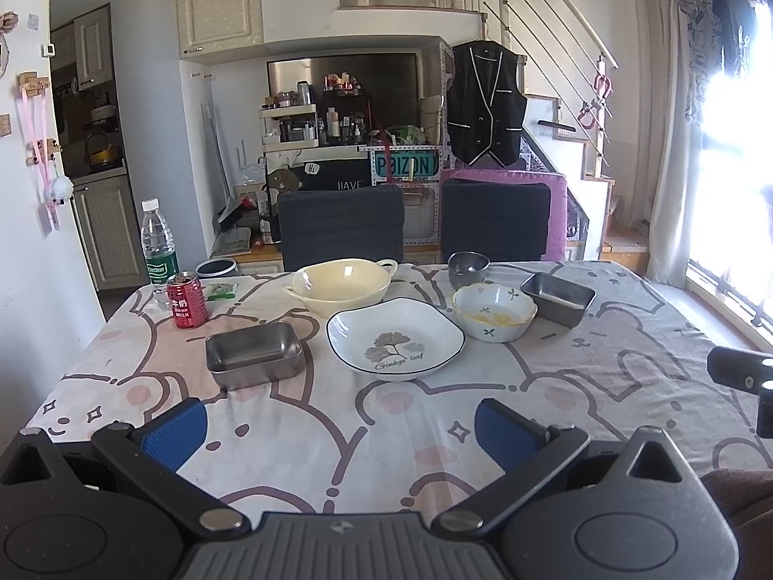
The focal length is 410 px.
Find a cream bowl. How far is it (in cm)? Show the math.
Location: (340, 286)
Edges: (298, 297), (394, 272)
Span in the image = sqrt((394 - 298)**2 + (297 - 272)**2) = 99 px
Physical span ~ 19.0 cm
Distance = focal length * physical span / span in the image = 410 * 19.0 / 99 = 78.7 cm
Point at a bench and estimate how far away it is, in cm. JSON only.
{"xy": [397, 454], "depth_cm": 44.7}
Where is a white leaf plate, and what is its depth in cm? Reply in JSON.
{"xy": [395, 337], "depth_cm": 66.4}
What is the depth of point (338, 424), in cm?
50.1
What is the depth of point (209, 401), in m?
0.545
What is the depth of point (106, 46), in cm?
179.8
